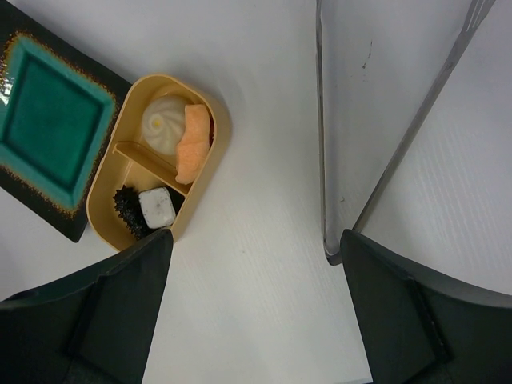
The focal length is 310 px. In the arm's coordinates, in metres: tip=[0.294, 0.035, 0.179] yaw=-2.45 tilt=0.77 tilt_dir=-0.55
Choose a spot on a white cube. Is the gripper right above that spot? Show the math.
White cube: pixel (158, 212)
Spot straight below the gripper: (308, 190)
Error right in the image: about -0.152 m
Error up in the image: about -0.024 m
Image right, in the arm's axes = (cos(yaw), sin(yaw)) = (cos(-2.45), sin(-2.45)) = (-0.770, -0.638)
Image up, in the arm's axes = (-sin(yaw), cos(yaw)) = (0.638, -0.770)
Move = error right * image right + error up * image up = -0.152 * (-0.770, -0.638) + (-0.024) * (0.638, -0.770) = (0.102, 0.115) m
New position = tip + move = (0.294, 0.035) + (0.102, 0.115) = (0.396, 0.150) m
Distance to move = sqrt(0.102^2 + 0.115^2) = 0.154 m
Lined up (within 0.02 m)? 0.154 >= 0.02, so no
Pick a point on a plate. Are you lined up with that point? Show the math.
Plate: pixel (61, 99)
Spot straight below the gripper: (308, 190)
Error right in the image: about -0.284 m
Error up in the image: about 0.100 m
Image right, in the arm's axes = (cos(yaw), sin(yaw)) = (cos(-2.45), sin(-2.45)) = (-0.770, -0.638)
Image up, in the arm's axes = (-sin(yaw), cos(yaw)) = (0.638, -0.770)
Move = error right * image right + error up * image up = -0.284 * (-0.770, -0.638) + 0.100 * (0.638, -0.770) = (0.282, 0.104) m
New position = tip + move = (0.294, 0.035) + (0.282, 0.104) = (0.576, 0.139) m
Distance to move = sqrt(0.282^2 + 0.104^2) = 0.301 m
Lined up (within 0.02 m)? 0.301 >= 0.02, so no
